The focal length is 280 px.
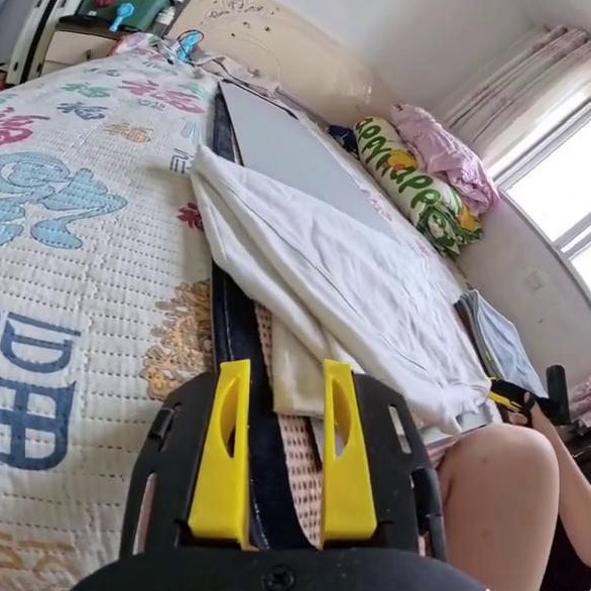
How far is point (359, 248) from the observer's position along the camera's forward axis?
598 mm

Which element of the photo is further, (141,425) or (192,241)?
(192,241)

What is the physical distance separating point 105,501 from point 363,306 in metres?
0.418

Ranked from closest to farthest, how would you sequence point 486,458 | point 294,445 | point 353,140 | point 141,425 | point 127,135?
point 141,425
point 294,445
point 486,458
point 127,135
point 353,140

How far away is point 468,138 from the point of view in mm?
2510

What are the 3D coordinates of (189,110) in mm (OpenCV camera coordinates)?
(-332, -622, 807)

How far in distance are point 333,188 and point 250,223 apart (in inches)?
23.42

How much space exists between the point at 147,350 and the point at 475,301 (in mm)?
1307

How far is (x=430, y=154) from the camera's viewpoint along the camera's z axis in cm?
202.7

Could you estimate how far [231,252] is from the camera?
37.0cm

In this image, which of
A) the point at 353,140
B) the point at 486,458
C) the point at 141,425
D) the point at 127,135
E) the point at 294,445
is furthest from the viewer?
the point at 353,140

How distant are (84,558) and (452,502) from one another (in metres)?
0.475

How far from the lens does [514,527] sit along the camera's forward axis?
22.8cm

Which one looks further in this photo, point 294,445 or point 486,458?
point 486,458

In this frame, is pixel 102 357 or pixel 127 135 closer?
pixel 102 357

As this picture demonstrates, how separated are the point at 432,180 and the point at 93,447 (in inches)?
94.89

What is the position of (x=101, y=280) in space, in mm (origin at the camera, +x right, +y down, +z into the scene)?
(-198, -24, 254)

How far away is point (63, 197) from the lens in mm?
292

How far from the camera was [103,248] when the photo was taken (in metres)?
0.282

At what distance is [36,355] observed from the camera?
0.537 ft

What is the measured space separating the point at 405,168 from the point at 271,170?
1879 millimetres

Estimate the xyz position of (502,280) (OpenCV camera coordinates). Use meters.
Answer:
(1.766, -0.211, 2.089)

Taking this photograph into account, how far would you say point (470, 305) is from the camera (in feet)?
3.795
